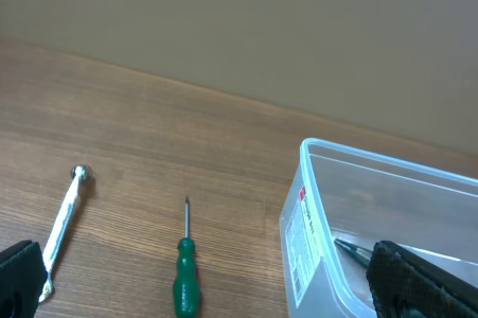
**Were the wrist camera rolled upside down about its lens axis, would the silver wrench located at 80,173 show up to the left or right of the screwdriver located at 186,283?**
right

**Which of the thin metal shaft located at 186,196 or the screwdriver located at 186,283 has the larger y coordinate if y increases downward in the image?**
the screwdriver

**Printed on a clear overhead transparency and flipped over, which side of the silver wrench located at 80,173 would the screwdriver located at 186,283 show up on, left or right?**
left

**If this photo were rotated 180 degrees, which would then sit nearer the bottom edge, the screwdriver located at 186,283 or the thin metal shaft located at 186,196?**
the thin metal shaft

